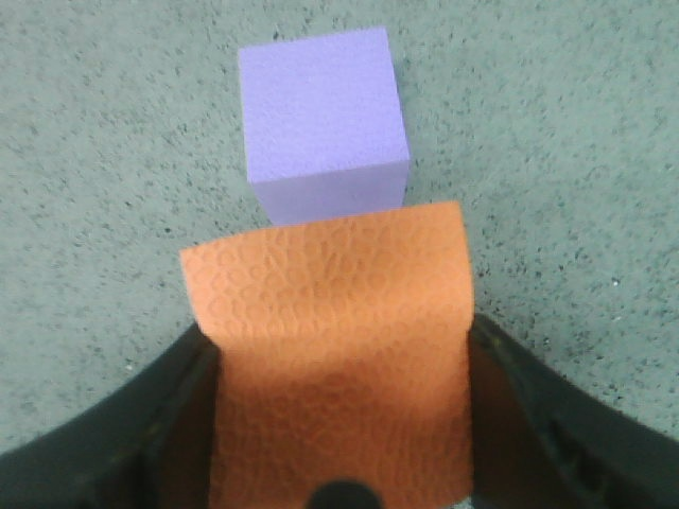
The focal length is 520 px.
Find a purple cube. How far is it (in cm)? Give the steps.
Position in the image: (329, 156)
Edge pixels: (245, 139), (401, 115)
Span in pixels = √((401 - 245)² + (139 - 115)²) = 158 px
Real span ≈ 6.0 cm
Depth = focal length · real span / span in pixels = 520 · 6.0 / 158 = 19.7 cm
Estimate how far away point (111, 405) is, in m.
0.079
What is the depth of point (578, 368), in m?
0.224
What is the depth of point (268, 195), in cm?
20.4
